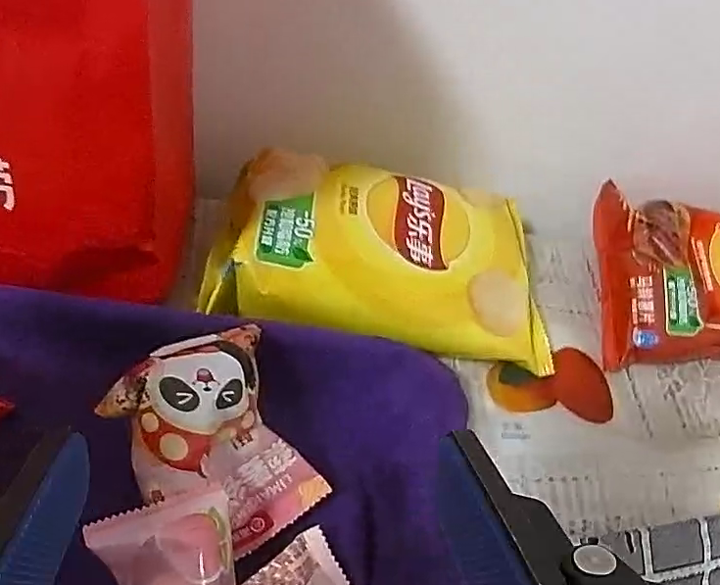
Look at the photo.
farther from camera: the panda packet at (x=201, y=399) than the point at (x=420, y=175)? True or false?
False.

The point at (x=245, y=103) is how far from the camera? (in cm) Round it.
35

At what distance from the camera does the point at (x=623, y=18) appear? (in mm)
327

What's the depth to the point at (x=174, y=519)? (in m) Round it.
0.20

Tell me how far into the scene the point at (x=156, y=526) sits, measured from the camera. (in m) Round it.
0.19

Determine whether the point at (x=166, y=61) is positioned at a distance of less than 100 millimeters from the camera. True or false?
False.

